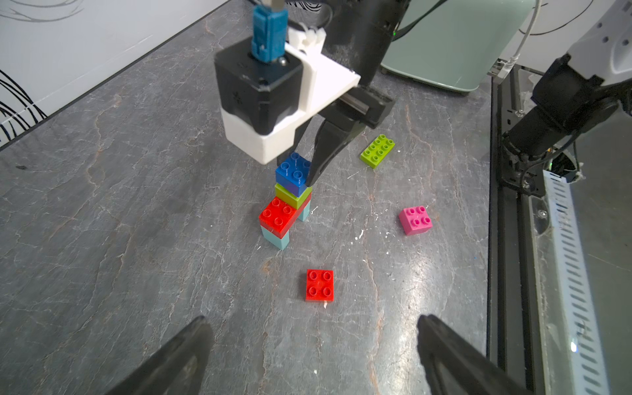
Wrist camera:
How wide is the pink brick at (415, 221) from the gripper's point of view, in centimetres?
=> 3.7 cm
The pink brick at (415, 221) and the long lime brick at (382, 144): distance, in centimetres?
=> 14.2 cm
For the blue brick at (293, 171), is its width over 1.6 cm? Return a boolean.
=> True
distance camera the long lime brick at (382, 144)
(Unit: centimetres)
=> 38.3 cm
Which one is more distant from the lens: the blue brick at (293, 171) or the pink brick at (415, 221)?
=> The pink brick
